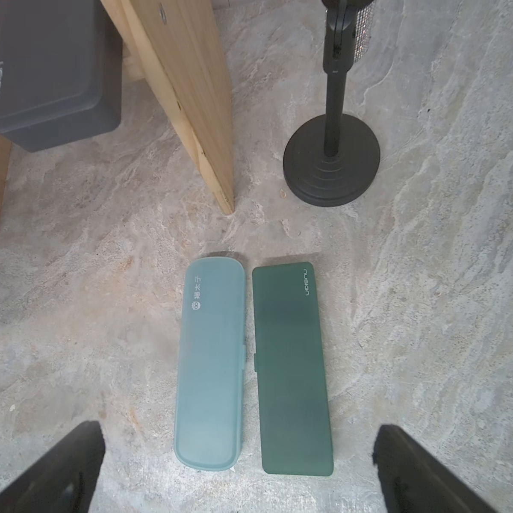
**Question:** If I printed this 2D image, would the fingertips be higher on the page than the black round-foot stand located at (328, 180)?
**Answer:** no

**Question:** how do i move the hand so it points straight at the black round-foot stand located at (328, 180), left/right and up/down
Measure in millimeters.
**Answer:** 104 to the right and 25 up

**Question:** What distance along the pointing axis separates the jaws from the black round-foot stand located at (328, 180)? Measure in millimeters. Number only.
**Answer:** 289

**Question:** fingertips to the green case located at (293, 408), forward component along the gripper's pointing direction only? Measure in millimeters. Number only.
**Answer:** 145

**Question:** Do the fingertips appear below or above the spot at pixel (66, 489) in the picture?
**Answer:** above

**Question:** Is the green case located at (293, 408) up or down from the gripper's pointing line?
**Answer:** down

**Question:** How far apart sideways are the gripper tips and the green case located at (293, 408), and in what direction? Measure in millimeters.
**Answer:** 56 to the right

